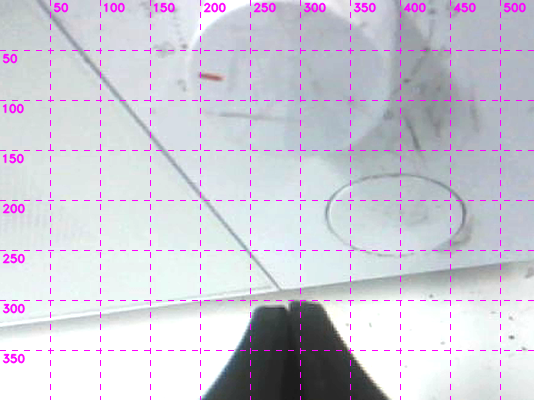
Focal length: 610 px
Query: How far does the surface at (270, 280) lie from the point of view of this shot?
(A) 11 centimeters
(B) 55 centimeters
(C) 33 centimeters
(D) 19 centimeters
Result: D
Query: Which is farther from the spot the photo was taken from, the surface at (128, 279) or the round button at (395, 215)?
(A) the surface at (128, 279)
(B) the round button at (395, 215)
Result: A
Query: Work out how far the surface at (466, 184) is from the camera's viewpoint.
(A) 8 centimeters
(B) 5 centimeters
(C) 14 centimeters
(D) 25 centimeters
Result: C
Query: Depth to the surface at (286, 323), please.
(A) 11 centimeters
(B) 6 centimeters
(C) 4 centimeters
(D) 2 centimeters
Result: A
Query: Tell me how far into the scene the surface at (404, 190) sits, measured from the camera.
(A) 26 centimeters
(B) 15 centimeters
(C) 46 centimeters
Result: B
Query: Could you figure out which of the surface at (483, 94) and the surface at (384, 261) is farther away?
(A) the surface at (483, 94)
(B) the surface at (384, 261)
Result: B
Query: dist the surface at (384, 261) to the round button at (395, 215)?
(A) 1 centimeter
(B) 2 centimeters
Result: B
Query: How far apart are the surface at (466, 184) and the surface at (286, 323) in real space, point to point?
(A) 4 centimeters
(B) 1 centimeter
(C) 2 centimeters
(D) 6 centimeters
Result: D
